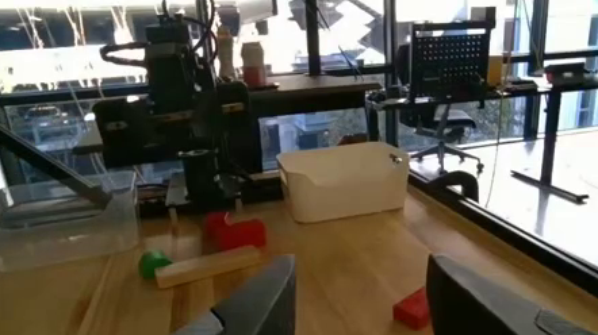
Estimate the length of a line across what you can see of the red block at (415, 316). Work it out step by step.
True span ≈ 3.1 cm
Opposite edges: (406, 297), (421, 328)
Span in the image = √((421 − 406)² + (328 − 297)²) = 34 px
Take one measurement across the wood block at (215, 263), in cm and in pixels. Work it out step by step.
True span ≈ 12.4 cm
Opposite edges: (156, 278), (259, 253)
Span in the image = √((259 − 156)² + (278 − 253)²) = 106 px
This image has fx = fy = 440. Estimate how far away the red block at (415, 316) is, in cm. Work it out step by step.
Distance = focal length × true span / span in the image = 440 × 3.1 / 34 = 40.1 cm
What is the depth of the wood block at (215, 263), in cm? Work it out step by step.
Distance = focal length × true span / span in the image = 440 × 12.4 / 106 = 51.5 cm
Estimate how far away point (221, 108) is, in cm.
54.4
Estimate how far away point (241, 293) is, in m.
0.082
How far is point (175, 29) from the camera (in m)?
0.571
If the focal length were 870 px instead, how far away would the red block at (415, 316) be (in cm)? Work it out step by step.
Distance = focal length × true span / span in the image = 870 × 3.1 / 34 = 79.3 cm
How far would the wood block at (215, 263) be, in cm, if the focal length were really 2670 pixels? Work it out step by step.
Distance = focal length × true span / span in the image = 2670 × 12.4 / 106 = 312.3 cm
